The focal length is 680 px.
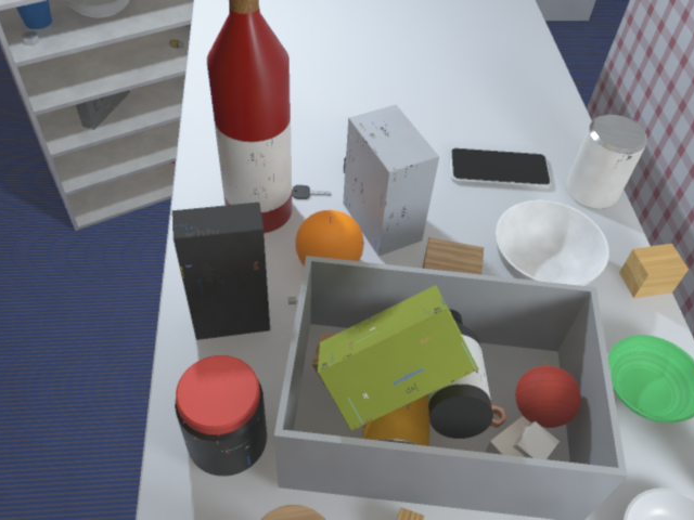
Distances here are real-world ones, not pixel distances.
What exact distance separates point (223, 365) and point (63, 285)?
4.508 ft

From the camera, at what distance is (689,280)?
1.20 metres

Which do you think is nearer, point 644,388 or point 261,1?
point 644,388

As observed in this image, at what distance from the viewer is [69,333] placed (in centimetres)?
175.2

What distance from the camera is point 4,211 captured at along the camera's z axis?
2000mm

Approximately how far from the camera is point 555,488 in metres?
0.61

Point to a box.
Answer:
(223, 269)

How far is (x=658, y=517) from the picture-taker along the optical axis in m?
0.67

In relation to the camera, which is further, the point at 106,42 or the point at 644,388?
the point at 106,42

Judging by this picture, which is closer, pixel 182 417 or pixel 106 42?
pixel 182 417

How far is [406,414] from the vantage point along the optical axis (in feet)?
2.15

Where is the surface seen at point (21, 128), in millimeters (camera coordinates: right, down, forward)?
(-1062, -430, 2230)

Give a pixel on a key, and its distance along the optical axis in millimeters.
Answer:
(306, 192), 928 millimeters

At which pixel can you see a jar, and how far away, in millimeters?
[221, 415], 603 millimeters

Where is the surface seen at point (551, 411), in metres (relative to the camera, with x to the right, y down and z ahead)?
(0.196, 0.145, 0.652)

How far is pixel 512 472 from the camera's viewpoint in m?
0.59

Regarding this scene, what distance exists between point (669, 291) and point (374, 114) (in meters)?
0.43

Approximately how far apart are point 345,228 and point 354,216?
105mm

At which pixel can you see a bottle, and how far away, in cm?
(252, 113), 72.9 cm

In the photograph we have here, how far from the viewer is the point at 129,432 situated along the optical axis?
159.1 cm

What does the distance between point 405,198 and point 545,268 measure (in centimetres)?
21.1
